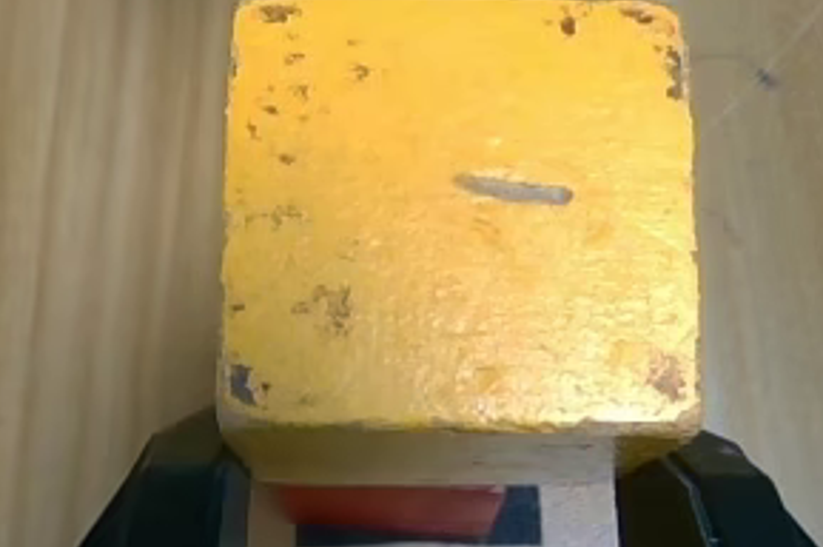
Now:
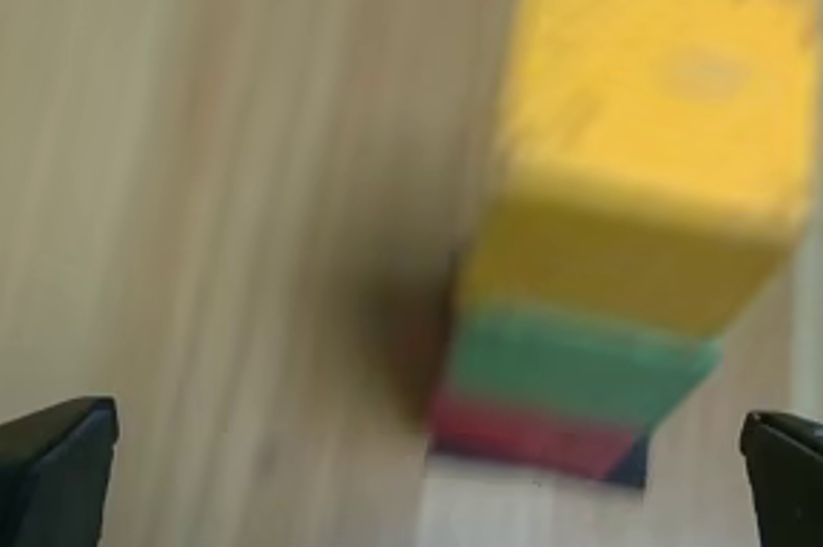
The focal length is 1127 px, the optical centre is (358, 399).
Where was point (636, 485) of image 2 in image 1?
[530, 541]
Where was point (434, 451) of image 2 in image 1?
[301, 540]
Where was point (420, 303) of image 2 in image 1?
hidden
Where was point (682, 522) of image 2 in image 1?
out of view
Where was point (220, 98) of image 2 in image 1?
[25, 174]
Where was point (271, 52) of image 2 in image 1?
[75, 114]
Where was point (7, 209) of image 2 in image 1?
out of view
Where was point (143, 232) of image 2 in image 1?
out of view
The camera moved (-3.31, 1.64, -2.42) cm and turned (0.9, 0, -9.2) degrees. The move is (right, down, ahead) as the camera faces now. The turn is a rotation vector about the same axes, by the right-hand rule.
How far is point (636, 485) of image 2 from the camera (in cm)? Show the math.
Match in image 1: (530, 541)
Lens distortion: small
Without the rotation = (530, 541) rotated by (-0.9, 0, 9.2) degrees = (504, 585)
Shift in x = 504 - 636 = -132 px
Pixels from centre = 504 - 358 = 146 px
Depth = (focal length * move right - pixels from centre * move ahead) / shift = (1127 * (-3.31) - 146 * (-2.42)) / (-132) = (-3730.37 - (-353.32)) / (-132) = -3377.05 / (-132) = 25.6 cm
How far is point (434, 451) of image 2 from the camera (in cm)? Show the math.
Match in image 1: (301, 540)
Lens distortion: small
Without the rotation = (301, 540) rotated by (-0.9, 0, 9.2) degrees = (278, 547)
Shift in x = 278 - 434 = -156 px
Pixels from centre = 278 - 358 = -80 px
Depth = (focal length * move right - pixels from centre * move ahead) / shift = (1127 * (-3.31) - (-80) * (-2.42)) / (-156) = (-3730.37 - 193.6) / (-156) = -3923.97 / (-156) = 25.2 cm
